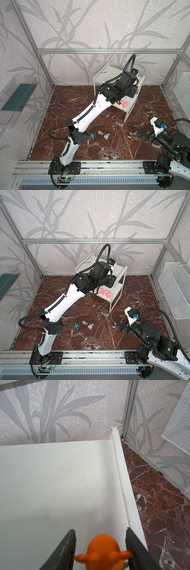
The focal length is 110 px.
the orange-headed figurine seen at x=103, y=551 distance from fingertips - 2 cm
